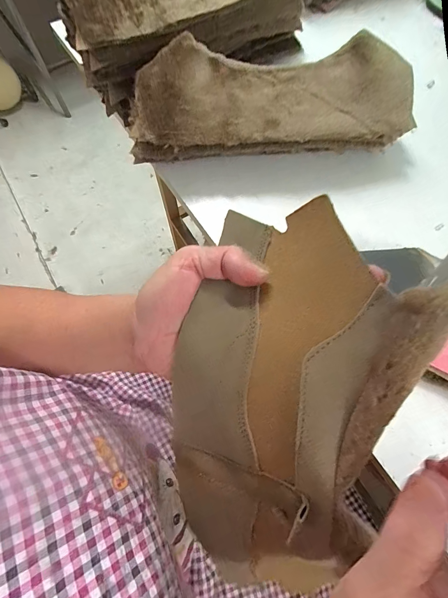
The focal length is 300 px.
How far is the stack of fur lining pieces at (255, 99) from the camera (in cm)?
41.2
